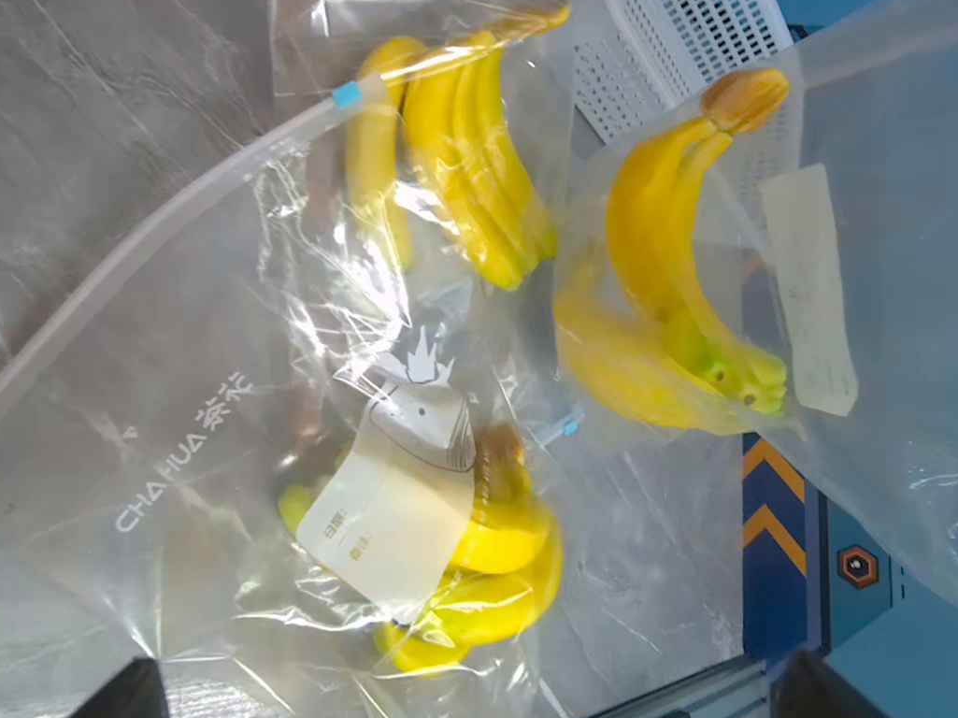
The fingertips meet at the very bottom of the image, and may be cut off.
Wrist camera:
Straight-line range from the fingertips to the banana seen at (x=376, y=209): 31.2 cm.
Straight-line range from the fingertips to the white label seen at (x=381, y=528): 20.9 cm.
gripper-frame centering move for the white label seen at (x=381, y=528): Left 4.5 cm / down 12.2 cm.
